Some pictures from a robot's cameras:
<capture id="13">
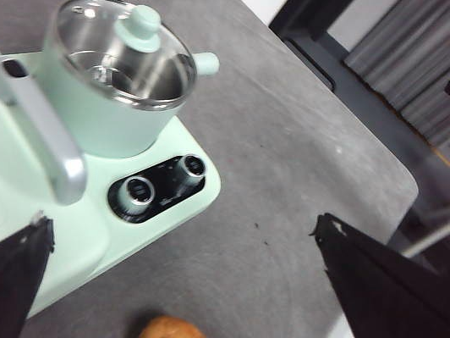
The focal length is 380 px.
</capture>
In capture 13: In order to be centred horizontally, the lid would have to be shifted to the right.
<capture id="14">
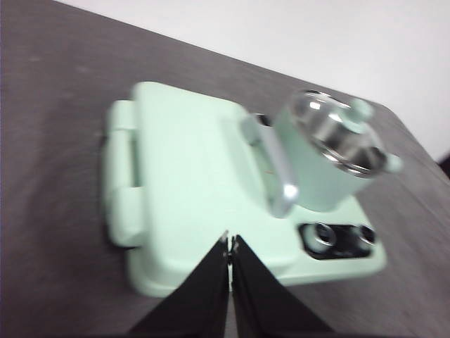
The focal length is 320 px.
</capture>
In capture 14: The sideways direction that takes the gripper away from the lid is left.
